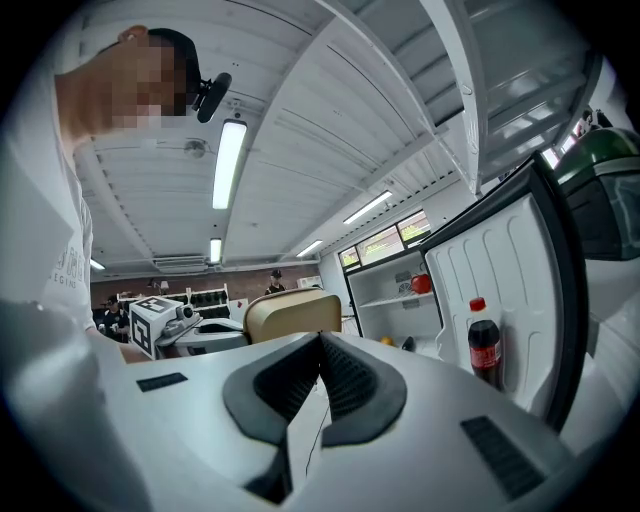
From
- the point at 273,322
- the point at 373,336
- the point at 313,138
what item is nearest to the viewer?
the point at 273,322

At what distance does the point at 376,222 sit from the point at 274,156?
3.369 meters

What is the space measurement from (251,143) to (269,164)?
529 millimetres

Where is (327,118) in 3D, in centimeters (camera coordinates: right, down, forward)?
(7.2, -154.9, 136.0)

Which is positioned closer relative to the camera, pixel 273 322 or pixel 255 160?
pixel 273 322

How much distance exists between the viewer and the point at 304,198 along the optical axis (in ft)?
8.970

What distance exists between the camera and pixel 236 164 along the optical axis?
1.243 m

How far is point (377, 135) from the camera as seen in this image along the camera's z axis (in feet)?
5.557

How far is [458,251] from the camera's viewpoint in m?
0.274

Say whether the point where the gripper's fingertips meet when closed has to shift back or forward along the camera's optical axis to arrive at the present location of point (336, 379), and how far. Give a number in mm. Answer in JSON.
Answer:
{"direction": "back", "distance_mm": 26}

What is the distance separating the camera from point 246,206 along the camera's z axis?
243.9 centimetres

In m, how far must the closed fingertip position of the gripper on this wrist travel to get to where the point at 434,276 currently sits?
0.430

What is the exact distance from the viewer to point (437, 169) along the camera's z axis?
2.598 m

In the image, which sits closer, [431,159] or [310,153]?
[310,153]

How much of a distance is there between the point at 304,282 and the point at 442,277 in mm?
4821

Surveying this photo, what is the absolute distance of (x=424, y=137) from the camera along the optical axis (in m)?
1.683

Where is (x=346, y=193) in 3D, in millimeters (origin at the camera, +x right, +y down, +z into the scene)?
(512, -1256, 2906)

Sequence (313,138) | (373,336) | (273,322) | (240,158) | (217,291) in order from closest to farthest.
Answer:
(273,322), (373,336), (240,158), (313,138), (217,291)

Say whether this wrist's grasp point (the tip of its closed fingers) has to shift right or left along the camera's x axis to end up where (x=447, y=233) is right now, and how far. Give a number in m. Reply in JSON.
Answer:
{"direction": "right", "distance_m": 0.299}

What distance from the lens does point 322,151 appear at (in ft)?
5.991

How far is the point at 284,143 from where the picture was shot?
156.5 cm

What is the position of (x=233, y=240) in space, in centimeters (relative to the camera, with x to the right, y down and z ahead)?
(-212.0, -36.4, 335.1)

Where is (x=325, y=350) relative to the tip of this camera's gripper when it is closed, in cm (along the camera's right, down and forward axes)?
(1.0, 1.4, -1.1)

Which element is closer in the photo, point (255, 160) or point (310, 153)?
point (255, 160)

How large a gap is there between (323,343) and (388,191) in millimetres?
2903

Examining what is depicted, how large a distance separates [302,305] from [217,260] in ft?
12.769

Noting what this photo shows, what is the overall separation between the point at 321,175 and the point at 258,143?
3.974ft
